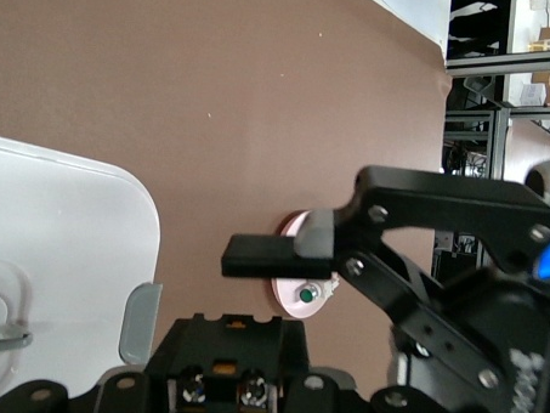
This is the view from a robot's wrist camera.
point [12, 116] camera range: 42.5 centimeters
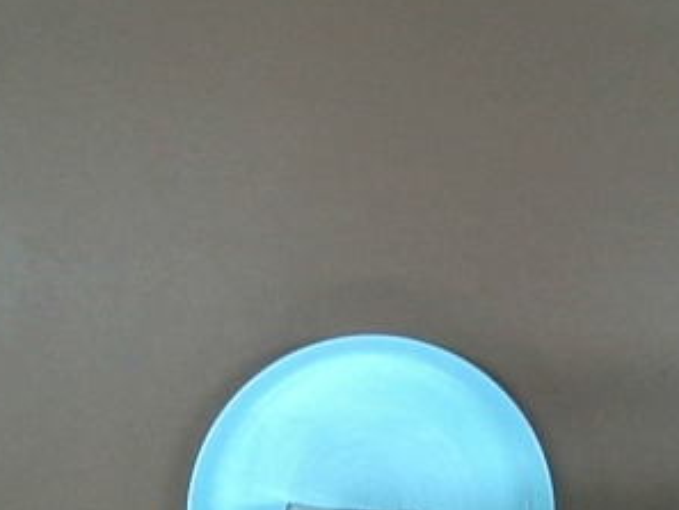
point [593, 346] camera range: 46.4 centimeters
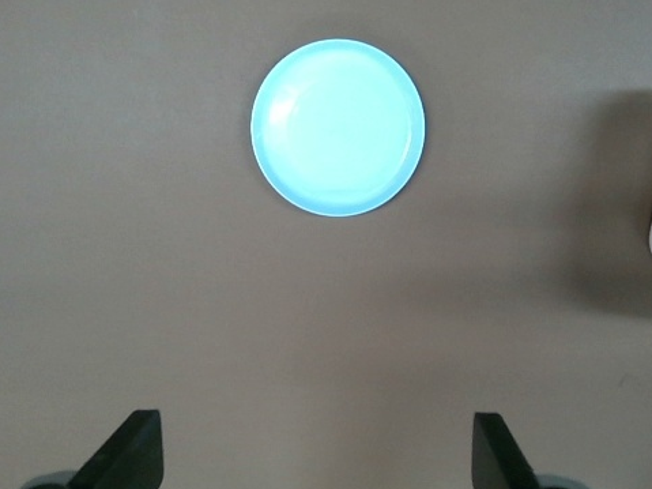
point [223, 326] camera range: 63.4 centimeters
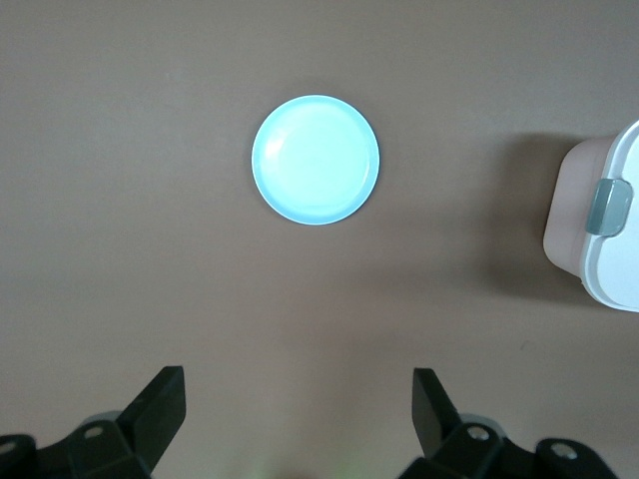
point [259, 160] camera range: 57.4 centimeters
